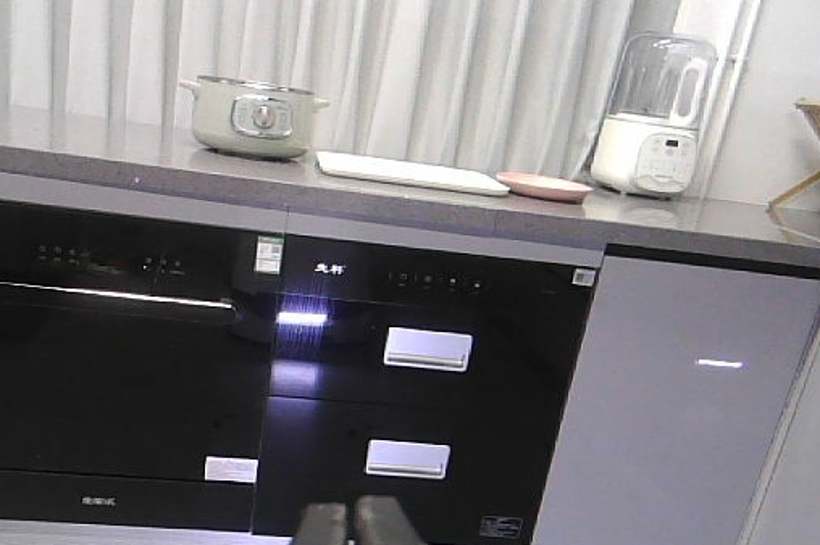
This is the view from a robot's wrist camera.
1. Set the gripper width for the pot at pixel <242, 116>: how wide is it (metres)?
0.13
2. Which has more distance from the camera: the plate at pixel <554, 189> or the white appliance at pixel <644, 153>?
white appliance
3. Estimate the actual length of the pot at pixel <242, 116>. Use metres.
0.23
